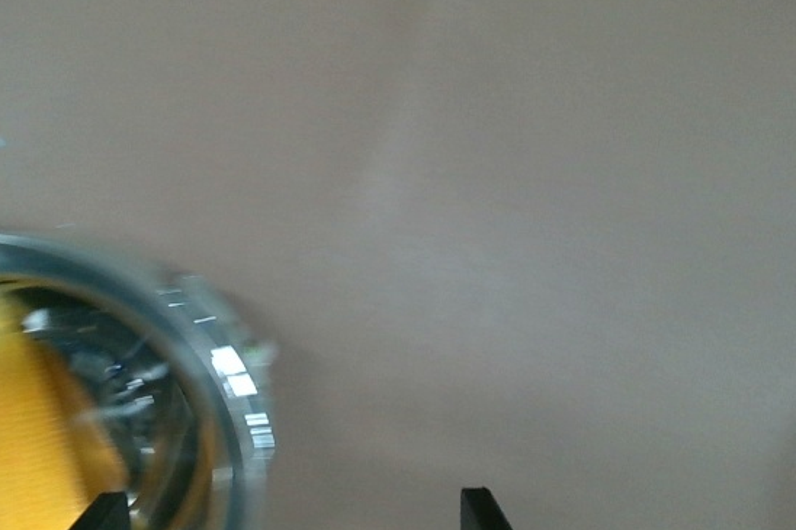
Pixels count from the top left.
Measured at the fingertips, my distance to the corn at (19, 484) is 19 cm.
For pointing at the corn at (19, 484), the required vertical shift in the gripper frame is down.
